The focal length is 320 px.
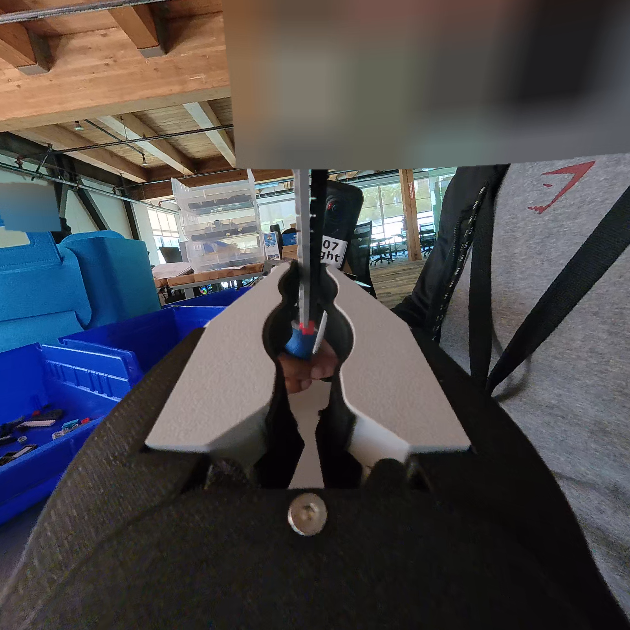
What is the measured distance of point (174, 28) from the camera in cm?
307.7

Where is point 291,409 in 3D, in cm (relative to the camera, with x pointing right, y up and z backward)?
(-2.9, -11.2, -38.6)

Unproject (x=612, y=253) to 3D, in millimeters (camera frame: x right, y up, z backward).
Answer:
(140, 30, -152)

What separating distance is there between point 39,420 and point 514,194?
617 mm

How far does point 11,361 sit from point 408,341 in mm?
610

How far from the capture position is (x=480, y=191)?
0.280m

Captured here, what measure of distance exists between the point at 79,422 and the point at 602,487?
0.511 m

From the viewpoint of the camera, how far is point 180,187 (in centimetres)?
168.1

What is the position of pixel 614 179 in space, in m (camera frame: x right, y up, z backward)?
(0.155, 0.071, -0.165)

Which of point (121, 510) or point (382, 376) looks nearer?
point (121, 510)

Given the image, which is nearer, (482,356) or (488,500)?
(488,500)

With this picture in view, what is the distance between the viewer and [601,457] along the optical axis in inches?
6.19

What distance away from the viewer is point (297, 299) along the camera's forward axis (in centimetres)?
13.5

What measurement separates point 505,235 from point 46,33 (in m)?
4.813

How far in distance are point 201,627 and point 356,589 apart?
0.067 ft

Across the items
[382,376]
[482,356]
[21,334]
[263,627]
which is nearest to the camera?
[263,627]

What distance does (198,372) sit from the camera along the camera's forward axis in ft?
0.264

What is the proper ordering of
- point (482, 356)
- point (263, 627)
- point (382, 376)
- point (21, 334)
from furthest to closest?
point (21, 334)
point (482, 356)
point (382, 376)
point (263, 627)

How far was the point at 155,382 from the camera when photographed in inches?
3.06

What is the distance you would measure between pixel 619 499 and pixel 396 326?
148 mm

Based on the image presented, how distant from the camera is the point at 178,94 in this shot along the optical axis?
325.0 cm

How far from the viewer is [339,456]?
0.278 m
